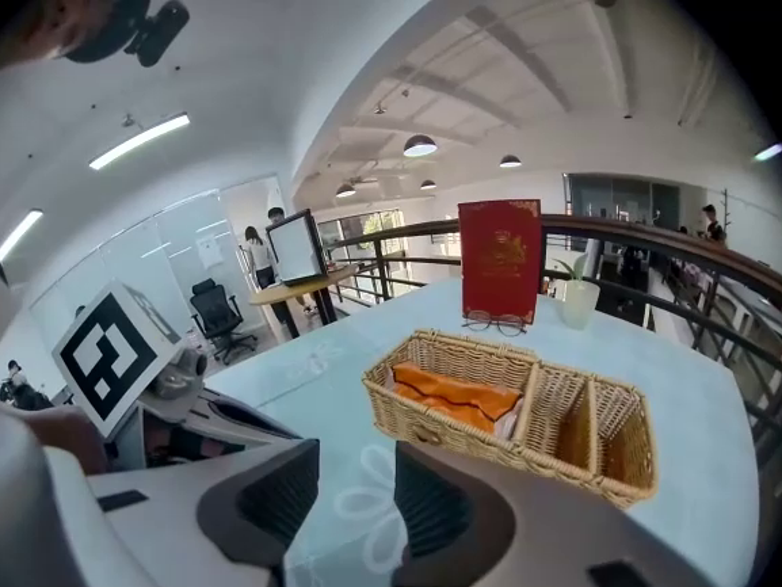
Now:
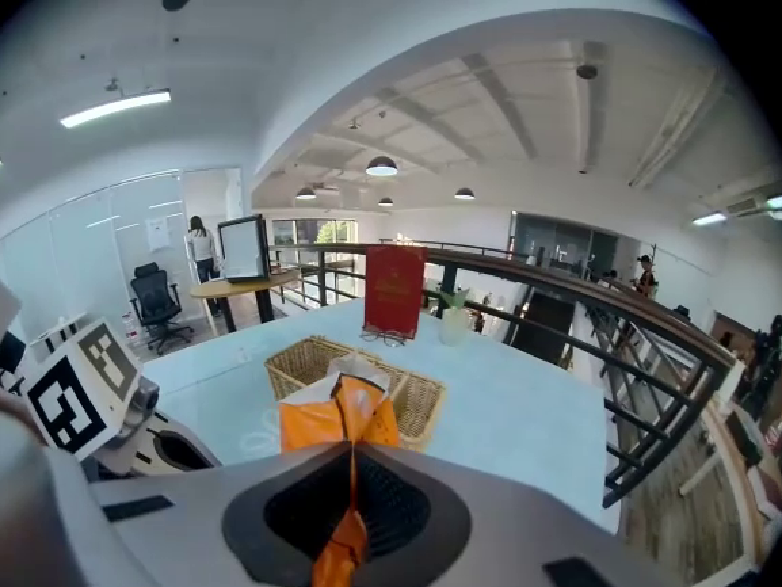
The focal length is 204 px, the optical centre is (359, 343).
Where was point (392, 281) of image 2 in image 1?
[499, 248]
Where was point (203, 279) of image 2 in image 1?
[264, 286]
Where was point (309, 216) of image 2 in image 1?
[352, 213]
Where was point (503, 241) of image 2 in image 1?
[560, 208]
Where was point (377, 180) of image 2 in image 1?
[415, 164]
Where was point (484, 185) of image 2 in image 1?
[527, 148]
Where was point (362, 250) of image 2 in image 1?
[425, 230]
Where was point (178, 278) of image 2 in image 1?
[235, 290]
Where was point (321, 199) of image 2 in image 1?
[362, 194]
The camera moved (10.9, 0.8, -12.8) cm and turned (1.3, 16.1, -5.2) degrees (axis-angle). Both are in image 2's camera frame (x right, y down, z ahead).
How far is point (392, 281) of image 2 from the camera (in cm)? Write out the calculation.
In image 1: (499, 248)
Lens distortion: too large to triangulate
Depth ≈ 56.0 cm
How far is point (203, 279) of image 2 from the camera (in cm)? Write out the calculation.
In image 1: (264, 286)
Lens distortion: too large to triangulate
Depth ≈ 273.6 cm
